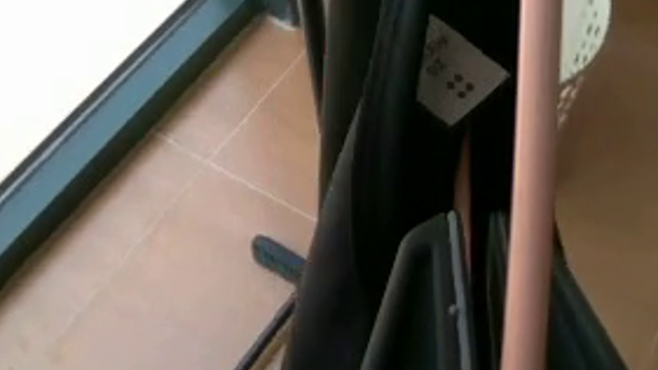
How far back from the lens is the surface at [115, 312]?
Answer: 4.1 feet
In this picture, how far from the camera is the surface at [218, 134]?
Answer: 4.7 feet
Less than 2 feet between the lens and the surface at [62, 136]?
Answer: no
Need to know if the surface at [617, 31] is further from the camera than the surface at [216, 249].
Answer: yes
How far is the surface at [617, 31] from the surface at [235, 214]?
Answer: 2.7 feet
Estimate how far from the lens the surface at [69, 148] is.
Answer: 4.5 feet
